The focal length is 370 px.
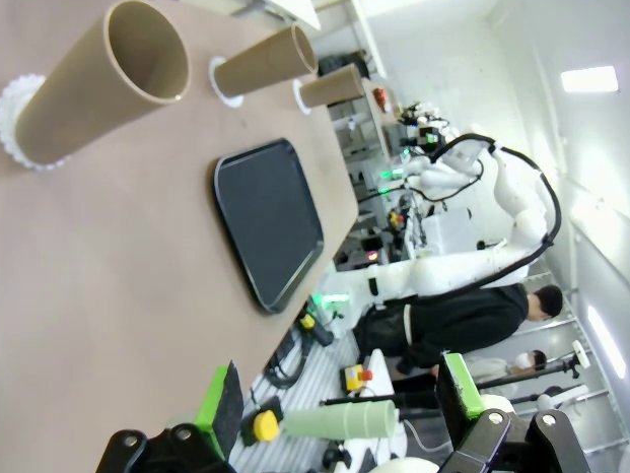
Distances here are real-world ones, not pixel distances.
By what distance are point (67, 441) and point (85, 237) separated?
192 mm

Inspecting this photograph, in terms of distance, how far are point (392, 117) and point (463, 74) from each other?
2586 millimetres

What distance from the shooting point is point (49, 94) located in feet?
0.68

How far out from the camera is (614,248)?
2.68 meters

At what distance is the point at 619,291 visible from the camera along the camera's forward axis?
2651mm

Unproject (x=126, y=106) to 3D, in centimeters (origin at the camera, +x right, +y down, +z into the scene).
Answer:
(-12.2, -8.5, 20.8)

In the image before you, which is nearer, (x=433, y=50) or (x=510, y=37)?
(x=510, y=37)

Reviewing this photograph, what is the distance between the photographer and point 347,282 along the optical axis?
111.5 cm

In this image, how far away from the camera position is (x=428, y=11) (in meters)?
3.57

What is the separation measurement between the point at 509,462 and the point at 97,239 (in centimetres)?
36.7

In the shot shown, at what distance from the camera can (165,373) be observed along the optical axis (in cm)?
36.4

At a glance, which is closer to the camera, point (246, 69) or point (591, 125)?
point (246, 69)

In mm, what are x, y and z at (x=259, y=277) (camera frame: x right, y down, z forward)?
(-89, 66, 584)

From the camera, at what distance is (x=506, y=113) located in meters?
4.32

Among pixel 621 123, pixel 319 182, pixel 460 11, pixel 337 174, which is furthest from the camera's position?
pixel 460 11

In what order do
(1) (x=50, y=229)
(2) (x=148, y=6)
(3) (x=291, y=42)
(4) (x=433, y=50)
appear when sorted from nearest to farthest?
(2) (x=148, y=6), (1) (x=50, y=229), (3) (x=291, y=42), (4) (x=433, y=50)

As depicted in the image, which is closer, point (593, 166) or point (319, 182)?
point (319, 182)

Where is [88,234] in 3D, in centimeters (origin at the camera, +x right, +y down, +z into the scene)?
(-21.9, -0.2, 31.3)

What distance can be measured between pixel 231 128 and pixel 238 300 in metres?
0.29

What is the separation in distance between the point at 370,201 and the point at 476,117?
3002 mm

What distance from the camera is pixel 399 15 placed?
359.5 cm

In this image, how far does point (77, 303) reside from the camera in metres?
0.28

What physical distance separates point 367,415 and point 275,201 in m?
0.49
